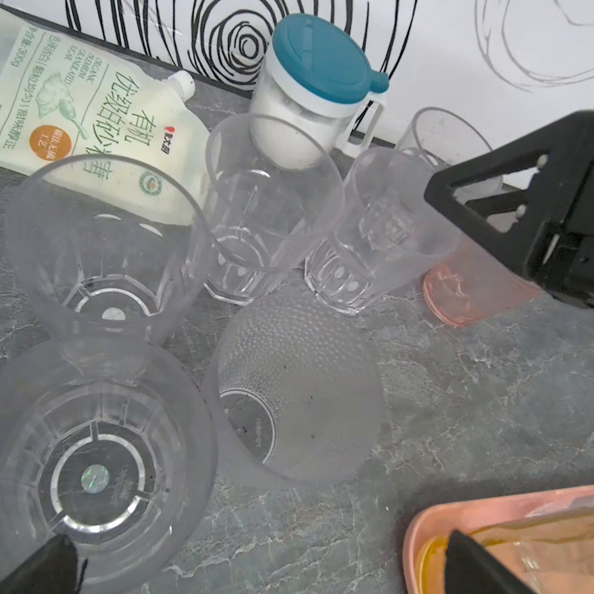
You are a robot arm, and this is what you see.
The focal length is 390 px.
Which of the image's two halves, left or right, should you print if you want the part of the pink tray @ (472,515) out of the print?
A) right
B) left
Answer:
B) left
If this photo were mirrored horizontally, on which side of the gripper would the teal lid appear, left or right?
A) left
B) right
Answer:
A) left
